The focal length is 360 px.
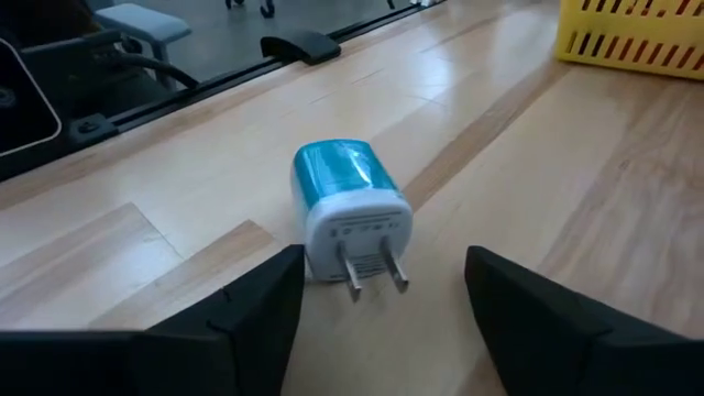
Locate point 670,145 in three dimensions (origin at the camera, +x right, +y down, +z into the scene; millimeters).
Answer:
(140, -24, 155)

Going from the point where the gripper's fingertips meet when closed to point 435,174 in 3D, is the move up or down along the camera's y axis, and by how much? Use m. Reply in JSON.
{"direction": "up", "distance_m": 0.029}

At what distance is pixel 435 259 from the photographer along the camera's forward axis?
115 millimetres

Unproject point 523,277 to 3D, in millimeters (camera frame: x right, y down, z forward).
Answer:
(39, 18, 82)

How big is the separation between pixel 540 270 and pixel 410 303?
43 mm

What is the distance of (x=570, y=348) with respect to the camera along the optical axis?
0.062m

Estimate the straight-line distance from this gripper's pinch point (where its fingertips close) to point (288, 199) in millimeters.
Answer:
50

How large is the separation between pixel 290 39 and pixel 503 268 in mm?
215

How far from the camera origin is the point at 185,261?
4.65 inches

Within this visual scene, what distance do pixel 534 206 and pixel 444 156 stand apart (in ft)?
0.137

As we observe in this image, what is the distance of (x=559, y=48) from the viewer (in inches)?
8.85

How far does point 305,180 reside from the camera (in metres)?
0.102

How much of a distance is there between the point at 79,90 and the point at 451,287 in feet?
0.588

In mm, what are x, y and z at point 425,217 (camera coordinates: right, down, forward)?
(26, 6, 129)

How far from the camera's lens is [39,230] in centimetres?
13.1

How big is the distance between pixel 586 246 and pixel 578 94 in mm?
115

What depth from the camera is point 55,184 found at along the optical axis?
0.151m

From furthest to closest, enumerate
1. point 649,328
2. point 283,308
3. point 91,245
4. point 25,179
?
point 25,179 → point 91,245 → point 283,308 → point 649,328

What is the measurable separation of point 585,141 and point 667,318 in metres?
0.088

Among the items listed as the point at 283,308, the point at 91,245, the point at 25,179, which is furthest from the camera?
the point at 25,179

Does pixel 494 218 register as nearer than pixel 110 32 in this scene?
Yes

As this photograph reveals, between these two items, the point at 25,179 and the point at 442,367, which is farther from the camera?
the point at 25,179

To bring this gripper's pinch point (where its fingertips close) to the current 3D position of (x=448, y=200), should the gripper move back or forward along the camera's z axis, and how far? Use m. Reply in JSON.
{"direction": "forward", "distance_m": 0.026}

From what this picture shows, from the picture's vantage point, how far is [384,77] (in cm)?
21.5

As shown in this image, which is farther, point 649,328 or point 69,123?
point 69,123

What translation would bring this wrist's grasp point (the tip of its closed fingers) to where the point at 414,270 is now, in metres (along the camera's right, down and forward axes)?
(0.009, 0.003, 0.003)

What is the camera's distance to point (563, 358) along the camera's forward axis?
0.064m
